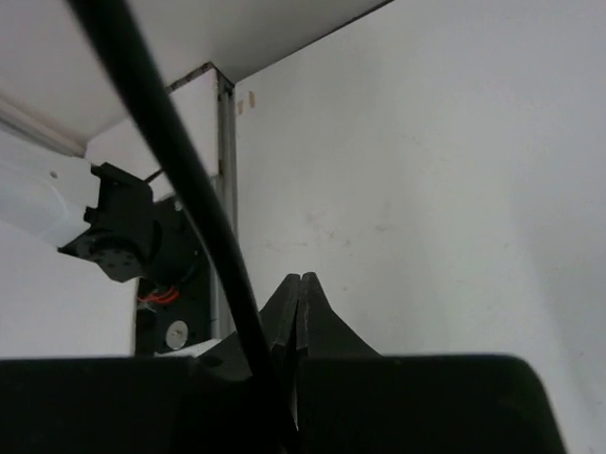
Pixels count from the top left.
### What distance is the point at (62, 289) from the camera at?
About 59.0 cm.

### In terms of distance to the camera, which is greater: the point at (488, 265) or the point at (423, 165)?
The point at (423, 165).

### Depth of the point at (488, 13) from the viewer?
About 40.5 cm.

